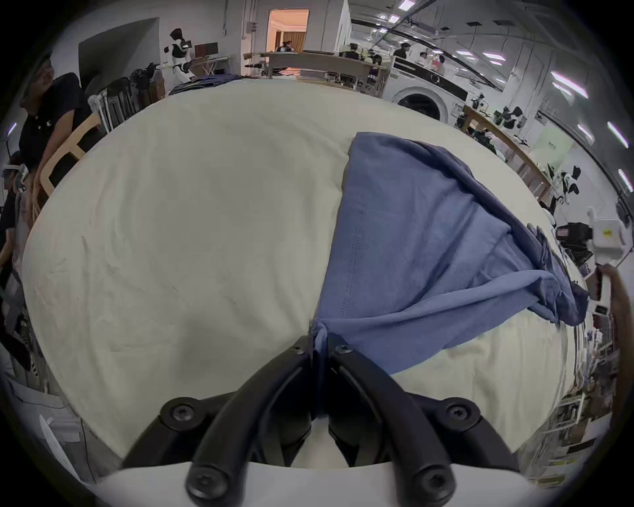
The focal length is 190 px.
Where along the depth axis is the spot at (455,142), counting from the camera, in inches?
18.2 in
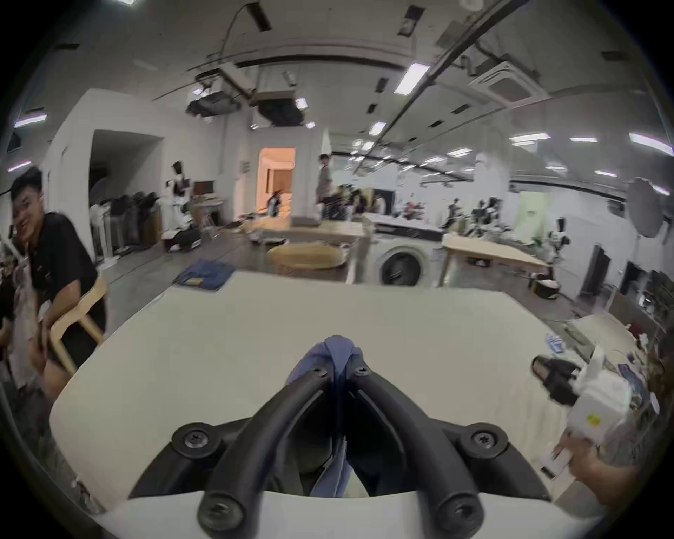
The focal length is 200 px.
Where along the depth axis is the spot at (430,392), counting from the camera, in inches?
16.6 in
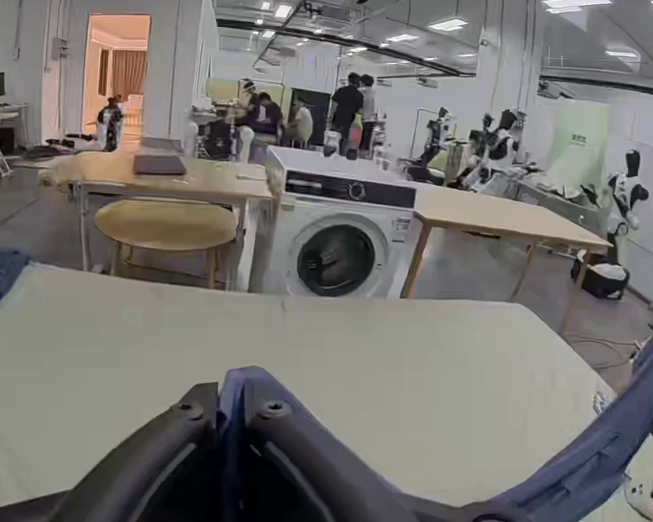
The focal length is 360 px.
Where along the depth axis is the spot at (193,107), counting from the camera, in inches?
208.6 in
